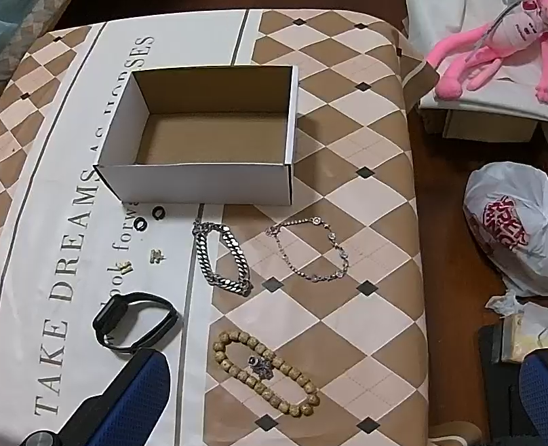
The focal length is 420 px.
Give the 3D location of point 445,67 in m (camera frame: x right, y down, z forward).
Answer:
(0.357, -0.338, 0.798)

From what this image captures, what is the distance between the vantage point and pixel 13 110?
49.9 centimetres

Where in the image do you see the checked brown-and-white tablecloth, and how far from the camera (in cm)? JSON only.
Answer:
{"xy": [348, 314], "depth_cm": 35.4}

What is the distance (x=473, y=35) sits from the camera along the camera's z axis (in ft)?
2.693

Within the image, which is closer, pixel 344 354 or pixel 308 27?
pixel 344 354

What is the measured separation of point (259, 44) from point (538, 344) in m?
0.693

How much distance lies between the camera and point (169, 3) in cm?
128.1

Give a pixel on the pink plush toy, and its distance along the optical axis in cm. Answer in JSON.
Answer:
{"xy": [511, 41], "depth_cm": 76.2}

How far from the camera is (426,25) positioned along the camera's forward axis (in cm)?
87.1

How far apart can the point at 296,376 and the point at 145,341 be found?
135 mm

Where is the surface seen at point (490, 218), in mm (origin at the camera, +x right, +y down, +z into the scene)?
(396, -10, 700)

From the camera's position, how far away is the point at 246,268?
37.6cm

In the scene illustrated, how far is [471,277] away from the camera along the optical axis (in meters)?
0.799

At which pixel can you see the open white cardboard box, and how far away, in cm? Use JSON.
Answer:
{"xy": [205, 138], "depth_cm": 44.3}

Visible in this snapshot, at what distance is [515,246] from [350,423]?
528mm

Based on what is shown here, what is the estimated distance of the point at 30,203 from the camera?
0.429 metres

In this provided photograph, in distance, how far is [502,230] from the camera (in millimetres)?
667

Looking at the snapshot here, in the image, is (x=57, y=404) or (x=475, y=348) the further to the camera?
(x=475, y=348)

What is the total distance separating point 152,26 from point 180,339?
441mm

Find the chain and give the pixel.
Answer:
(222, 256)

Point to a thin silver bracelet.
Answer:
[312,248]
